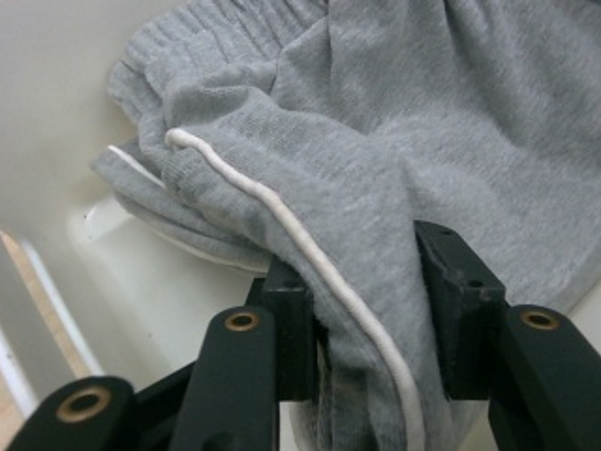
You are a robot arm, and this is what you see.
Operator: Depth reading at the point at (235,183)?
Robot: Approximately 93 millimeters
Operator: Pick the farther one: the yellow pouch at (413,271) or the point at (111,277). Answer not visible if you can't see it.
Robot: not visible
Operator: Give a pixel on the grey garment, and its distance along the optical axis in mm. Answer not visible if you can't see it.
Robot: (376,217), 91 millimeters
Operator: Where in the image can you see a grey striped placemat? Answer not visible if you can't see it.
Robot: not visible
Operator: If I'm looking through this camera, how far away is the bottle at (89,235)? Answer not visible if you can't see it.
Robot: not visible
